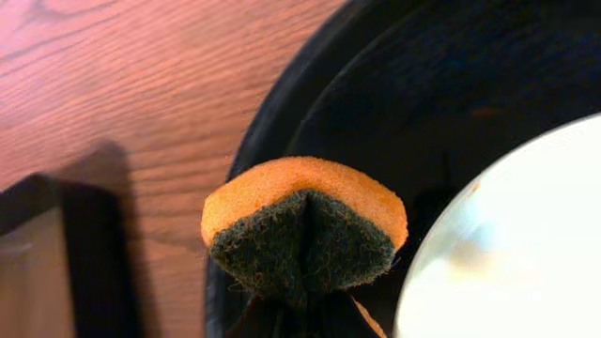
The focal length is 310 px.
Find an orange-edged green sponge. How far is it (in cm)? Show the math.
Position in the image: (303, 225)
Opposite edges: (277, 159), (331, 291)
Size in the image = √((331 − 277)² + (291 − 159)²) = 143 px
Real size ≈ 3.6 cm
Distance = focal length × real size ÷ size in the image = 310 × 3.6 ÷ 143 = 7.8 cm
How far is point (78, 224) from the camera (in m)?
0.181
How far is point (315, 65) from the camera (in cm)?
14.6
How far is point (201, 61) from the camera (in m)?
0.198
